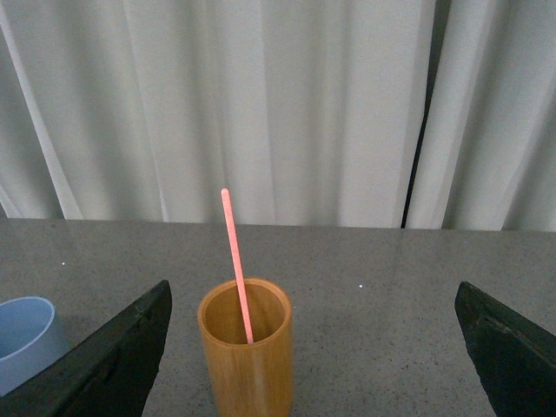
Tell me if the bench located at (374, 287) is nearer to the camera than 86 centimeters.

Yes

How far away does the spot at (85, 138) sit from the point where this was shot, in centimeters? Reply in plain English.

The spot at (85, 138) sits 59.8 centimeters from the camera.

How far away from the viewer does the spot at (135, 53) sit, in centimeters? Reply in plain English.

The camera is separated from the spot at (135, 53) by 50.0 centimeters.

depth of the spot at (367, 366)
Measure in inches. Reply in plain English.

In camera coordinates, the spot at (367, 366) has a depth of 15.4 inches.

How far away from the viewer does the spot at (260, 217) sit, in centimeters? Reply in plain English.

The spot at (260, 217) appears at a camera distance of 65.3 centimeters.

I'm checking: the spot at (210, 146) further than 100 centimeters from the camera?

No

